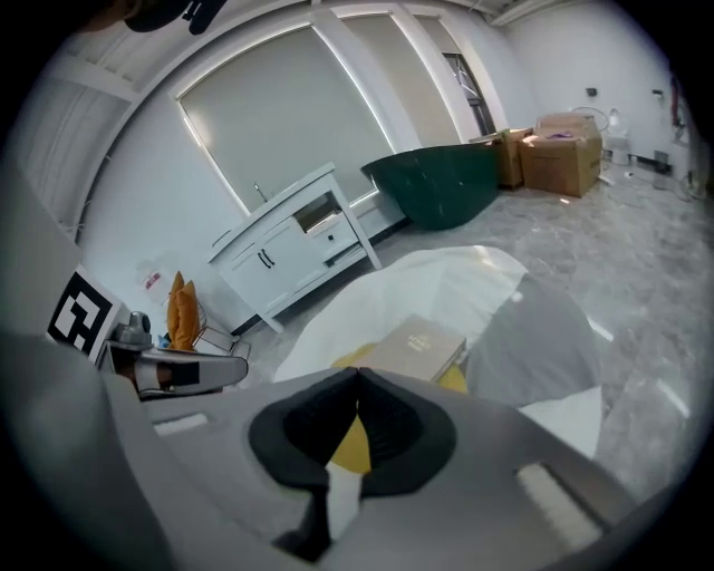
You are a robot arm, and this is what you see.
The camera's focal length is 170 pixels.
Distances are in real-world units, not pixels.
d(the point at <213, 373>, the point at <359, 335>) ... 0.47 meters
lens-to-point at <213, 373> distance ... 0.10 meters
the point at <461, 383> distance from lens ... 0.29 meters
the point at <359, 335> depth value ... 0.55 meters
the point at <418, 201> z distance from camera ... 1.04 meters
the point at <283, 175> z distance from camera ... 1.29 meters
